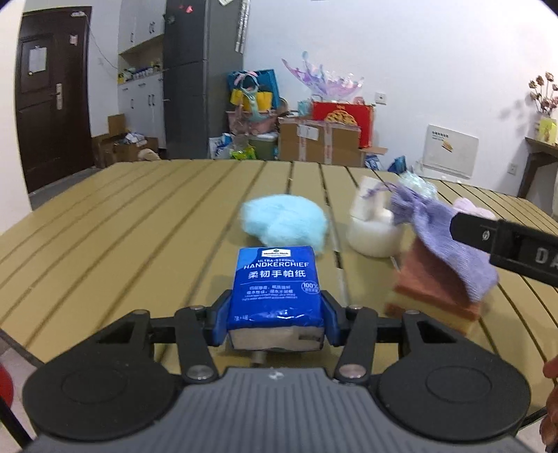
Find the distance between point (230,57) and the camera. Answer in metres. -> The z-distance from the camera to point (230,57) is 1.85 meters.
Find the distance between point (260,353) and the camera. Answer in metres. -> The z-distance from the camera to point (260,353) is 0.15 meters.
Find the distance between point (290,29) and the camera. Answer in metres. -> The z-distance from the camera to point (290,29) is 1.72 meters.
